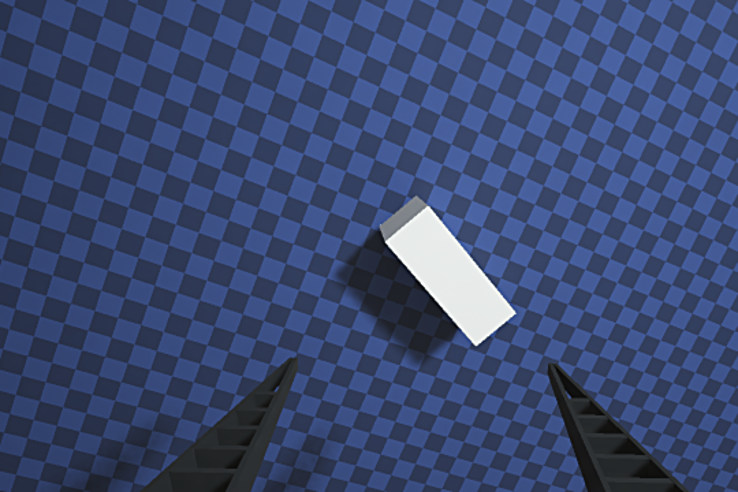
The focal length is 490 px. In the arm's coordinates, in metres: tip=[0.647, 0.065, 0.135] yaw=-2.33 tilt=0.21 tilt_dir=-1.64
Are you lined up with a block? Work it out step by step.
Block: pixel (446, 269)
Going straight down, the gripper lands at: (391, 273)
Gap right in the image: about 0.025 m
Gap up in the image: about 0.013 m
Image right, in the arm's axes = (cos(yaw), sin(yaw)) = (cos(-2.33), sin(-2.33)) = (-0.688, -0.725)
Image up, in the arm's axes = (-sin(yaw), cos(yaw)) = (0.725, -0.688)
Move = gap right * image right + gap up * image up = 0.025 * (-0.688, -0.725) + 0.013 * (0.725, -0.688) = (-0.008, -0.027) m
Goal = tip + move = (0.647, 0.065) + (-0.008, -0.027) = (0.639, 0.038) m
Distance to move = sqrt((-0.008)^2 + (-0.027)^2) = 0.028 m
Lined up (within 0.02 m)? 0.028 >= 0.02, so no
